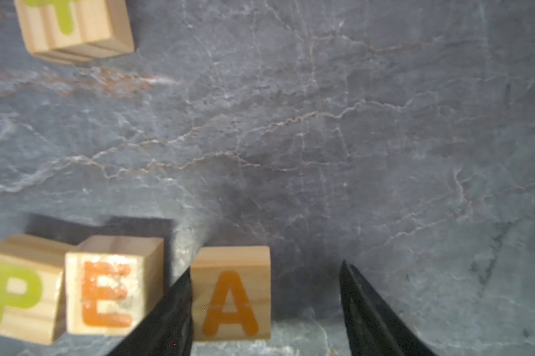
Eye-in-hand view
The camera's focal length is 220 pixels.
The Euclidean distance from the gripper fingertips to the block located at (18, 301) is 9.3 centimeters.
